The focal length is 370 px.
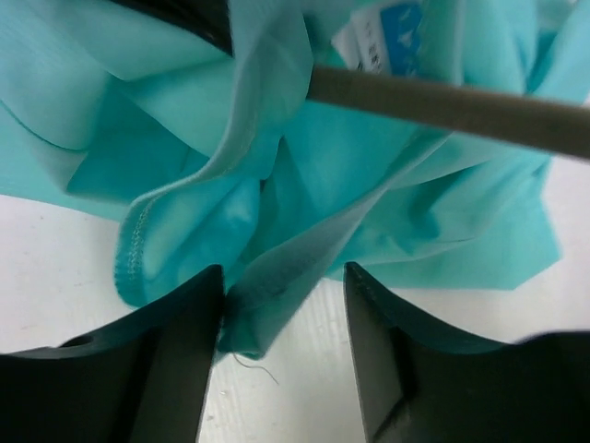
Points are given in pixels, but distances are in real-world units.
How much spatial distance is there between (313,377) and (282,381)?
0.022 meters

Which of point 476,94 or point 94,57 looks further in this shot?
point 94,57

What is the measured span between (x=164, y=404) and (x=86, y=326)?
7.66 inches

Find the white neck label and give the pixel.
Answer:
(383, 38)

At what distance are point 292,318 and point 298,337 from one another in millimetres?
13

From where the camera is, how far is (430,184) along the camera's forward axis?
0.823 ft

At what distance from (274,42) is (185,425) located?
0.102m

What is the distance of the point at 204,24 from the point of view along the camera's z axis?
9.2cm

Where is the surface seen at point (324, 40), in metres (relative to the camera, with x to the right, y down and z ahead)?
(0.007, -0.049, 0.097)

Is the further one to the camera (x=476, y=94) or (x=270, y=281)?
(x=270, y=281)

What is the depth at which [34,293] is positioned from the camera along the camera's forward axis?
0.240 metres

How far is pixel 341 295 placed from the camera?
0.261 m

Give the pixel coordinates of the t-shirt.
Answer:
(277, 268)

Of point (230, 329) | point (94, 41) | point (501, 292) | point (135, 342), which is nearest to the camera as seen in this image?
point (135, 342)

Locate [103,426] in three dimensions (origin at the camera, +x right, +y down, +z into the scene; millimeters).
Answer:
(-33, 35, 62)

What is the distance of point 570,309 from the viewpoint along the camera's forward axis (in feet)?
0.914

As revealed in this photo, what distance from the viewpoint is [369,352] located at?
0.099 metres

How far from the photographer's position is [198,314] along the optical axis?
0.364 feet

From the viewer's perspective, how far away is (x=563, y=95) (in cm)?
23.1
